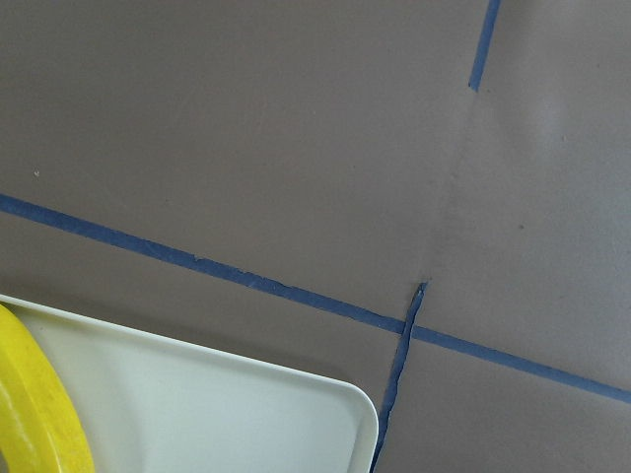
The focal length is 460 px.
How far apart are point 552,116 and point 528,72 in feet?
0.15

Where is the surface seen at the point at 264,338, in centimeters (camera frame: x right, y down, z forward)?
(-3.6, 6.9, 32.0)

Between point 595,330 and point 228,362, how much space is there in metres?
0.32

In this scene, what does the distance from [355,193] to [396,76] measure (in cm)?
10.2

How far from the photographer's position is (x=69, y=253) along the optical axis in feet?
0.95

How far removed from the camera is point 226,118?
0.32m

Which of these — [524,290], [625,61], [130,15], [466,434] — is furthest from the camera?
[625,61]

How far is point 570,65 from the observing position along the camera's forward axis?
415 mm

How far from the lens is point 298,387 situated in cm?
32.2

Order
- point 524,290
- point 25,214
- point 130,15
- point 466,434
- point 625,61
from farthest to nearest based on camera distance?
point 625,61, point 524,290, point 466,434, point 130,15, point 25,214

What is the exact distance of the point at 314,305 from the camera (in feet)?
1.09

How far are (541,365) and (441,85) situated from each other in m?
0.25

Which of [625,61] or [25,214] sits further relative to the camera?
[625,61]

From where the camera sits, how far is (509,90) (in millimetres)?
393

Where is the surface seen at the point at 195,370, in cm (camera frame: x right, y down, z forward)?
(-8.0, 8.7, 30.3)

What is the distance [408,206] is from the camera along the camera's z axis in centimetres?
35.8

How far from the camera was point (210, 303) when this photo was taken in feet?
1.02

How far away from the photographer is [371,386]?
340 millimetres

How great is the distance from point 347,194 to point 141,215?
14.6cm

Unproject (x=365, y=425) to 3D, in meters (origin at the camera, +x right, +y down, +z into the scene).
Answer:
(0.036, 0.135, 0.332)

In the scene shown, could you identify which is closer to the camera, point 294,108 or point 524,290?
point 294,108

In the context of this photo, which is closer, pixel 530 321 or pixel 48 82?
pixel 48 82

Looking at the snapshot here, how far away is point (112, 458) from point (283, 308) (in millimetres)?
142
